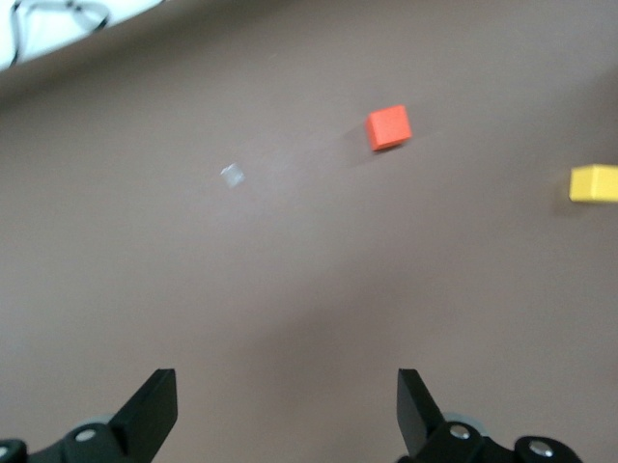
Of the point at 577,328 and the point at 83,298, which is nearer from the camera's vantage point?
the point at 83,298

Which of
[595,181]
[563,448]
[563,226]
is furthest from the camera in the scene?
[563,226]

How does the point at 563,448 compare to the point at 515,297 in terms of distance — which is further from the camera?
the point at 515,297

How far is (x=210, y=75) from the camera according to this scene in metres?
0.574

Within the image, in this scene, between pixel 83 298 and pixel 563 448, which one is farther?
pixel 83 298

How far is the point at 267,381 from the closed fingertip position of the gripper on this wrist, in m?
0.476

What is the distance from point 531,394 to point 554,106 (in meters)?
0.479

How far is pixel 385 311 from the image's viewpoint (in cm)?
60.6

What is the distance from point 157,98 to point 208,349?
400mm

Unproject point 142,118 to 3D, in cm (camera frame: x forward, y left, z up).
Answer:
(57.3, 26.1, 18.1)

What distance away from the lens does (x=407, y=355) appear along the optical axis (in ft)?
2.004

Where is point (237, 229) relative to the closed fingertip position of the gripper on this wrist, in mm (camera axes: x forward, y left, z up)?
(424, 107, 73)

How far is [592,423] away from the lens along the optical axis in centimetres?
63.2

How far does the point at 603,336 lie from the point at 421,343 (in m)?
0.311

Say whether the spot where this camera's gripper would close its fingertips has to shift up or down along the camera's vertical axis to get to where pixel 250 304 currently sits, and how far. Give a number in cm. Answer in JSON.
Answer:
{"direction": "down", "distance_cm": 4.7}

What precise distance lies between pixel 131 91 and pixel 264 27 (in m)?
0.226

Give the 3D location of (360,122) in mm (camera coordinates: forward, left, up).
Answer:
(588, -77, 179)

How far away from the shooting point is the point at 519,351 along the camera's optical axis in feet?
2.032

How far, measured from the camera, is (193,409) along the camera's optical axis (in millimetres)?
600

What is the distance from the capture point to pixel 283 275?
23.44 inches

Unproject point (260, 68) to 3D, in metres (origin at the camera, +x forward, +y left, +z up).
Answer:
(0.577, 0.080, 0.260)

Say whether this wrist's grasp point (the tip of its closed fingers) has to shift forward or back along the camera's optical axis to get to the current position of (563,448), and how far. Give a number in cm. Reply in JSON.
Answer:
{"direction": "back", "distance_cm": 7.1}

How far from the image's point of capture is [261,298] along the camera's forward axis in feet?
1.954

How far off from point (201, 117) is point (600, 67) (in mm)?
642

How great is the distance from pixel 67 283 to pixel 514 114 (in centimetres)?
75.9

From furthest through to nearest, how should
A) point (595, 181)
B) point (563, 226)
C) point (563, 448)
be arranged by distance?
1. point (563, 226)
2. point (595, 181)
3. point (563, 448)

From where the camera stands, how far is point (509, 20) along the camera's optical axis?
589 mm
